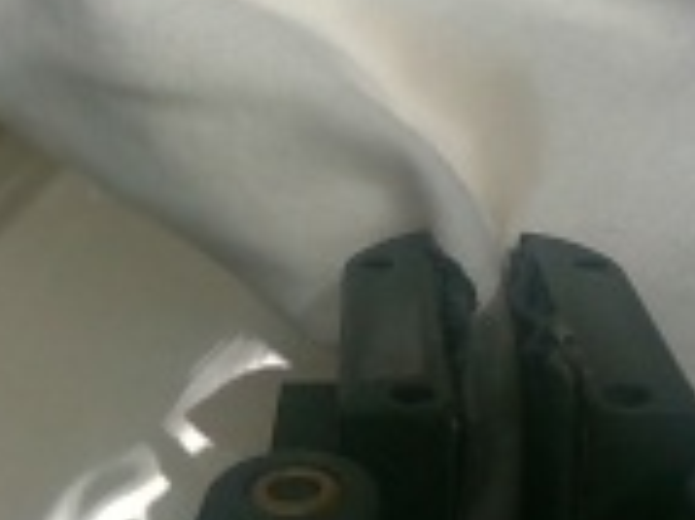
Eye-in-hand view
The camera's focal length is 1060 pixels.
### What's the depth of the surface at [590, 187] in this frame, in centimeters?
10.5 centimeters

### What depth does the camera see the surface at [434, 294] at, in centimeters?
9.3 centimeters

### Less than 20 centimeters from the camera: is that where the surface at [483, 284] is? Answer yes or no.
yes

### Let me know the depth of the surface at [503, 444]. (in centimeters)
9.1 centimeters

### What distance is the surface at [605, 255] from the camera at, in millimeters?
102 millimeters

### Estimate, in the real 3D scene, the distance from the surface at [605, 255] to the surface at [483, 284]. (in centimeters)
1.4 centimeters

